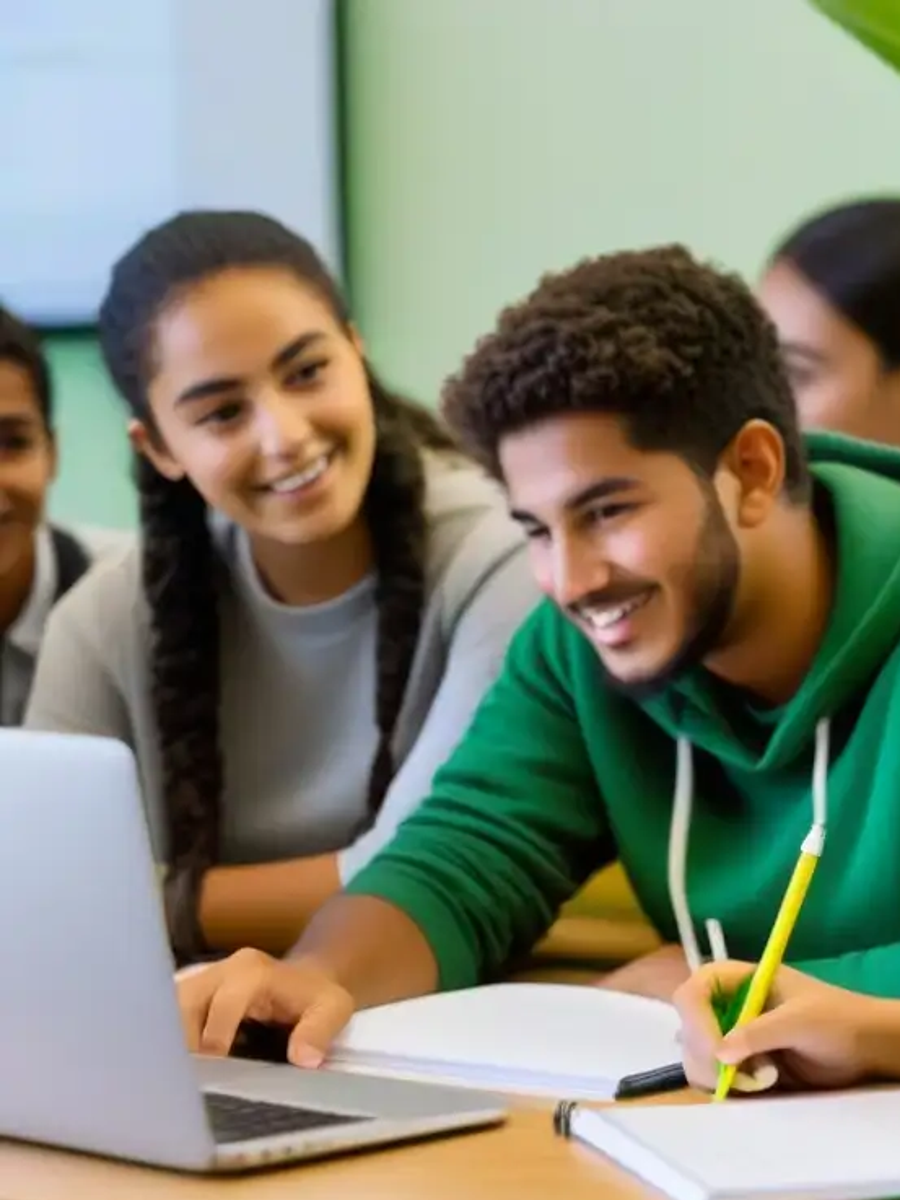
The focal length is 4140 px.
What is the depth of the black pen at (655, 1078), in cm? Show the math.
Edge pixels: (613, 1096), (686, 1075)
Actual size across the view ≈ 3.8 cm
Size in the image = sqrt((686 - 613)^2 + (1096 - 1075)^2) = 76 px
Depth = focal length * actual size / size in the image = 4140 * 3.8 / 76 = 207.0 cm
